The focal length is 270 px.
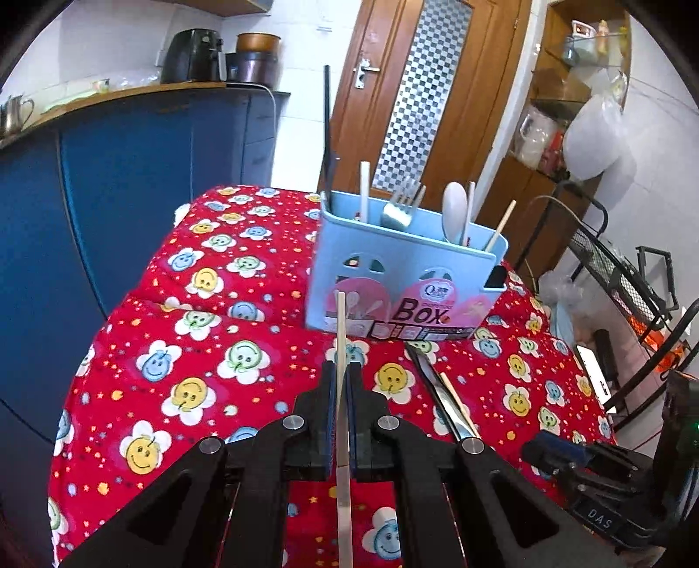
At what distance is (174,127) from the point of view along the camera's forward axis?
0.529 metres

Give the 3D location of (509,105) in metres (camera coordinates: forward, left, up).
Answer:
(0.950, -0.880, 1.028)

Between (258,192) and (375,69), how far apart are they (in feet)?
3.707

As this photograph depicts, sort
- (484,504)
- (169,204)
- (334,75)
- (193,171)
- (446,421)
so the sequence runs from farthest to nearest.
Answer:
1. (334,75)
2. (193,171)
3. (169,204)
4. (446,421)
5. (484,504)

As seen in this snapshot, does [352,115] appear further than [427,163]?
No

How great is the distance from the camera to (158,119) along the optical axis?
0.450 meters

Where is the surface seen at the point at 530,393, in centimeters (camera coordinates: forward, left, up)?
(22.3, -19.7, -9.9)

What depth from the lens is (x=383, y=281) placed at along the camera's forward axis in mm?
205

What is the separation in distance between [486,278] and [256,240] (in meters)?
0.262

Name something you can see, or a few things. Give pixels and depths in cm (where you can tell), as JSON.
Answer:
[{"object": "black wire rack", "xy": [612, 262]}, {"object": "wooden door", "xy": [415, 88], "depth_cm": 102.0}, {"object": "light blue utensil box", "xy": [406, 271], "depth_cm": 20.1}, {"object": "pale chopstick", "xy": [342, 332]}, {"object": "white spoon", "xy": [455, 210], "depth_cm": 22.9}, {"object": "red smiley-face tablecloth", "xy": [197, 350], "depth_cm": 19.1}]

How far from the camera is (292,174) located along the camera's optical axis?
4.730 feet

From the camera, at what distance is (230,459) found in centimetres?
6.4

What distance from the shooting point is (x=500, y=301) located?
0.342m

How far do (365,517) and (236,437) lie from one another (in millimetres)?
99

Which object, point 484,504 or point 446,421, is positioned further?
point 446,421

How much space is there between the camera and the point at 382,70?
3.201 feet

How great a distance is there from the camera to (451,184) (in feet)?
0.736

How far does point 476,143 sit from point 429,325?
1393 mm
